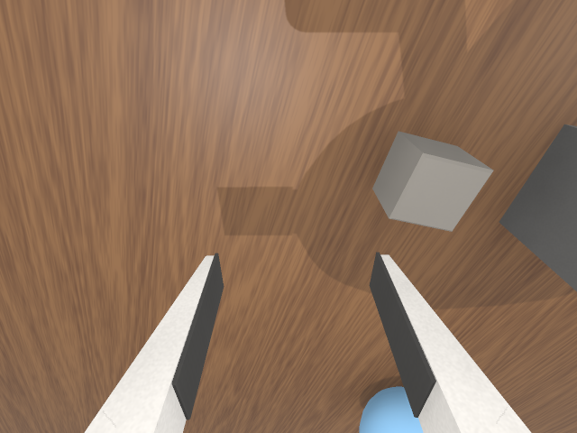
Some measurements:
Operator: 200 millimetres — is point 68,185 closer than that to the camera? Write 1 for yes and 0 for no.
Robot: 1
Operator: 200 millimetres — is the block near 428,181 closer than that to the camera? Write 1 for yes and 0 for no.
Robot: 1
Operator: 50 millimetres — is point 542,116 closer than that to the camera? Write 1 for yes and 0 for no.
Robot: 0
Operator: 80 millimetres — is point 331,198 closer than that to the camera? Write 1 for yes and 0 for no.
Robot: 0
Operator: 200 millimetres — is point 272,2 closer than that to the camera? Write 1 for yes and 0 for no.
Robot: 1
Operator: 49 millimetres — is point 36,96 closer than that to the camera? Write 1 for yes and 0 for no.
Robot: 0
